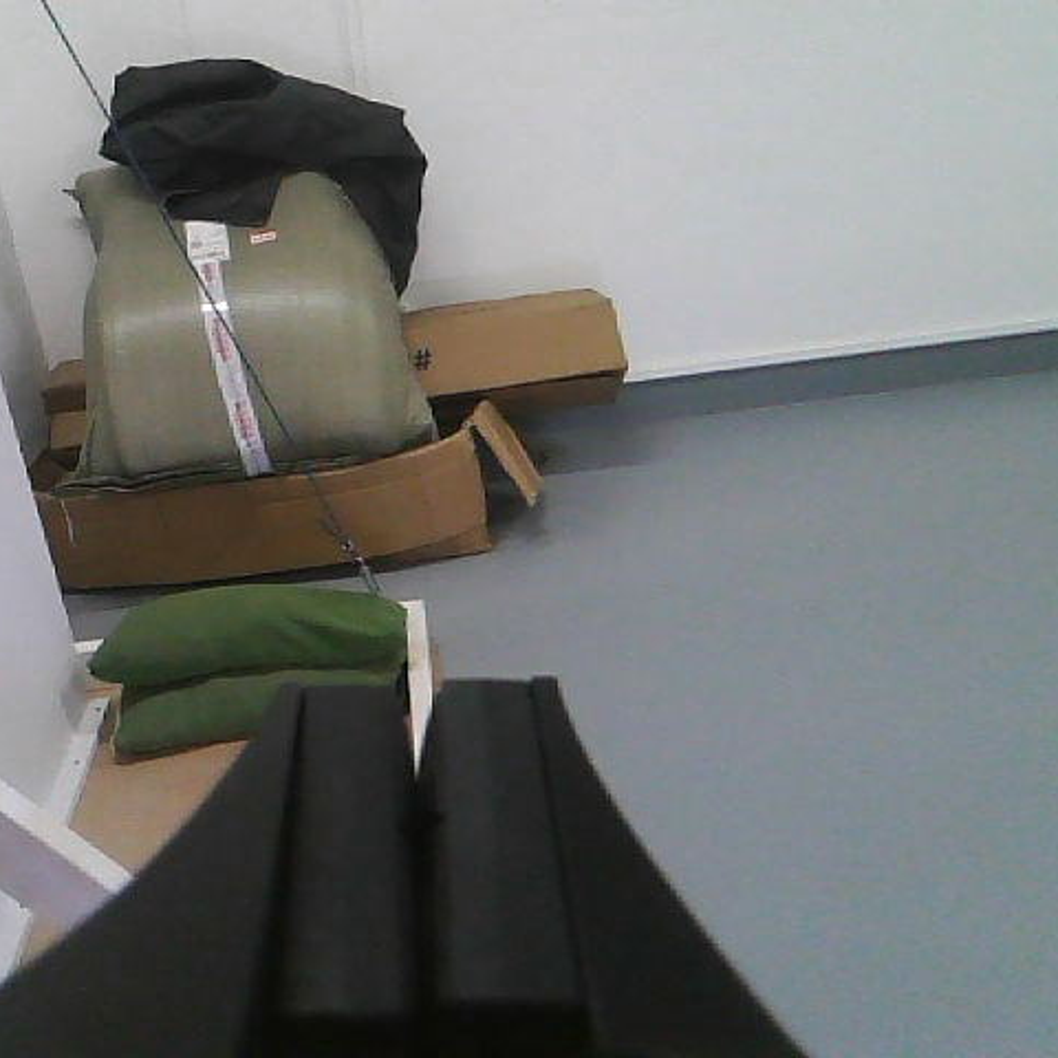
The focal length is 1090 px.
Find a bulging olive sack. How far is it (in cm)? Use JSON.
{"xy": [252, 309], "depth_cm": 191.6}
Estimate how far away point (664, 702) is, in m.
1.619
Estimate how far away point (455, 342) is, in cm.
222.9
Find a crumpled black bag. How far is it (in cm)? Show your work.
Location: (265, 133)
Endpoints: (245, 226), (295, 78)
Size in pixels = sqrt((295 - 245)^2 + (226 - 78)^2) = 156 px
Actual size: about 29.1 cm
Depth = focal length * actual size / size in pixels = 1090 * 29.1 / 156 = 203.3 cm
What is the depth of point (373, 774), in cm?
10.3
